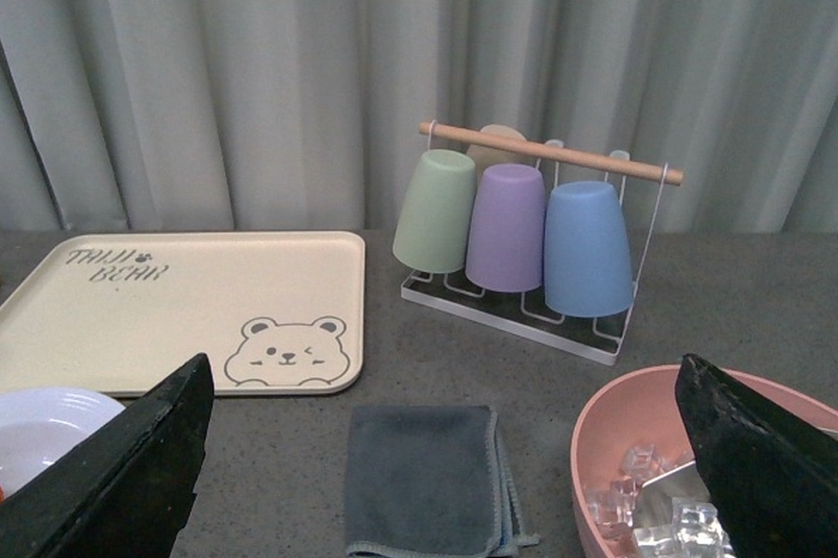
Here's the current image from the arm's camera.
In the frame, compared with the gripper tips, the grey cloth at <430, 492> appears lower.
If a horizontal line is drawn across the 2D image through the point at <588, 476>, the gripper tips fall above it.
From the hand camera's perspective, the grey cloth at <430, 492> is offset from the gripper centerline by 29.1 cm down.
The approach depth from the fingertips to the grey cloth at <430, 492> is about 18.5 cm.
